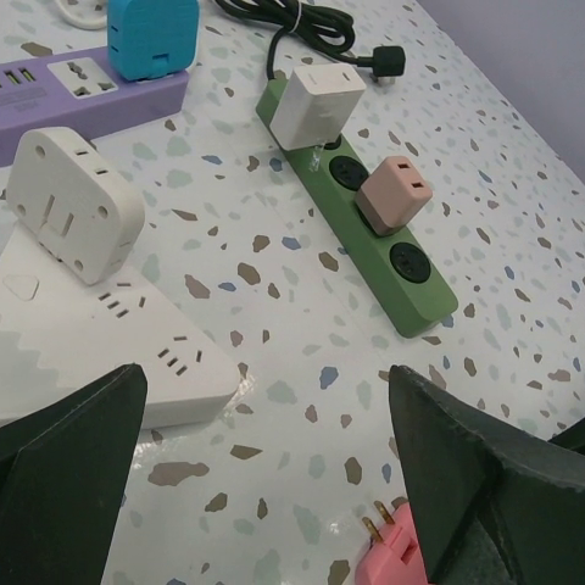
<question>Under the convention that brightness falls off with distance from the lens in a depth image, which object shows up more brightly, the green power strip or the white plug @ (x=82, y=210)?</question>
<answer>The white plug</answer>
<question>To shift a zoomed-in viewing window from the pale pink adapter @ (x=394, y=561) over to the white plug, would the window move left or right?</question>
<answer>Left</answer>
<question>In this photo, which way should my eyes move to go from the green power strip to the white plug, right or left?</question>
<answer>Left</answer>
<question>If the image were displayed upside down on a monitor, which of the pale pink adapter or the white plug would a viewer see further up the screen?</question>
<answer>The pale pink adapter</answer>
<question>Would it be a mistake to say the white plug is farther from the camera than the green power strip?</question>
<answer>Yes</answer>
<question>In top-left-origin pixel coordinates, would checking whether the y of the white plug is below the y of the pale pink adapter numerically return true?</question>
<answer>Yes</answer>
